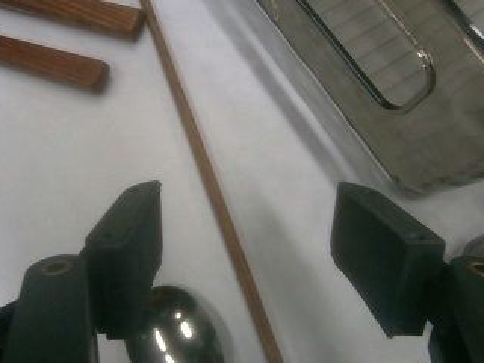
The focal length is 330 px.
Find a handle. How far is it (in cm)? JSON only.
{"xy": [77, 71], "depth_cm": 15.7}
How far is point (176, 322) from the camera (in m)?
0.137
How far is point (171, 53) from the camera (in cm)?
16.8
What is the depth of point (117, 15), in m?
0.164
